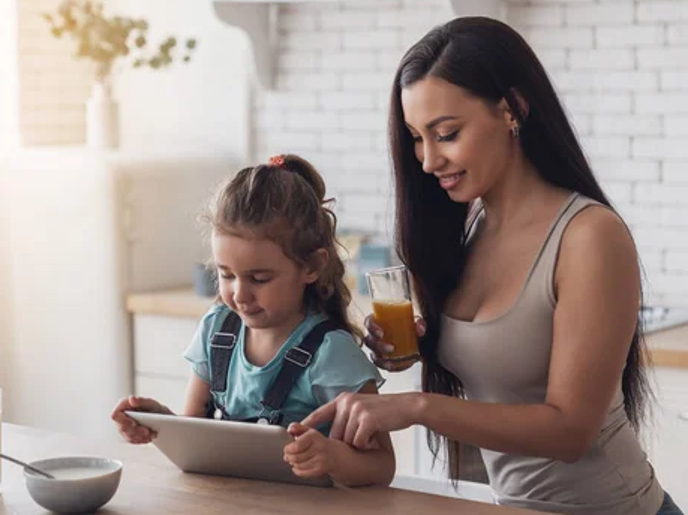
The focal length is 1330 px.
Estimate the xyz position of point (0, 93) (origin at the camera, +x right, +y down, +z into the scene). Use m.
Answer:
(-1.22, -0.58, 4.70)

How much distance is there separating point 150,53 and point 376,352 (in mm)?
2884

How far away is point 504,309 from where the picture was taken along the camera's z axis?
2333 millimetres

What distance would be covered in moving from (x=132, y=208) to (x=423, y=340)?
2145 millimetres

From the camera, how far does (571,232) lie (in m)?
2.25

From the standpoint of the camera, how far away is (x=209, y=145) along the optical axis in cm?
492

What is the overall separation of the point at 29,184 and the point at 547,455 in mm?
2779

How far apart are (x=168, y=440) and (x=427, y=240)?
25.0 inches

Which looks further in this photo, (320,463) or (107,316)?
(107,316)

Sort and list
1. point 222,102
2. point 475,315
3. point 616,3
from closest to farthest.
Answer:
point 475,315
point 616,3
point 222,102

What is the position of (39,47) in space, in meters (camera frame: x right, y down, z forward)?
(-1.11, -0.77, 4.84)

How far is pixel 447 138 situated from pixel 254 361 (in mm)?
534

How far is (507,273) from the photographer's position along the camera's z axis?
7.81 feet

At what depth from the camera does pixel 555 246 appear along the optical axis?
227 centimetres

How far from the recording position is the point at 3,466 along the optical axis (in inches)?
92.7

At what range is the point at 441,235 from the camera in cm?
251

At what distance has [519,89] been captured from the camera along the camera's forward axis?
2.29 m

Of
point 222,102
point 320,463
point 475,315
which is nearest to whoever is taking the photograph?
point 320,463

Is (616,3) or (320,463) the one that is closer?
(320,463)

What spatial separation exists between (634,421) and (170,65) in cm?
286

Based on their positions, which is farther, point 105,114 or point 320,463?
point 105,114

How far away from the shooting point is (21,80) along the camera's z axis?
4.79 meters

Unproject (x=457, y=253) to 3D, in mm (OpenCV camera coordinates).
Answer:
(216, -7, 2522)
